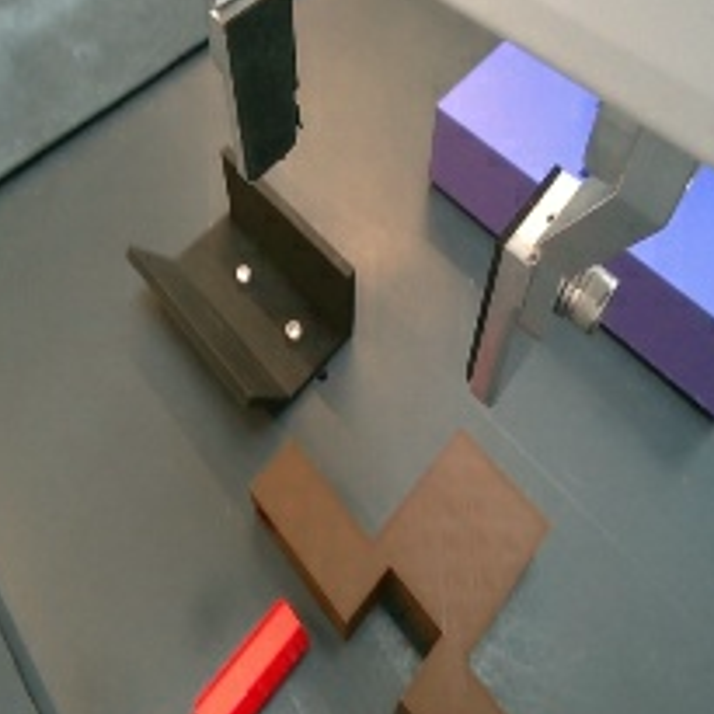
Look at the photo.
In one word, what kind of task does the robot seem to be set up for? Manipulation
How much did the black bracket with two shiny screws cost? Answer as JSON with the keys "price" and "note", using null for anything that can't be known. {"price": null, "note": "The photo doesn't show what the bracket cost."}
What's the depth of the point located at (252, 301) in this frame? roughly 36.2 centimeters
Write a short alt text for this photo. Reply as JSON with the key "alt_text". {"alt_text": "Gripper jaws above a grey surface with a black bracket, a brown angular piece, a red bar and a long purple block."}
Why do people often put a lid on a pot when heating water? A lid keeps the heat in, so the water boils sooner and uses less energy.
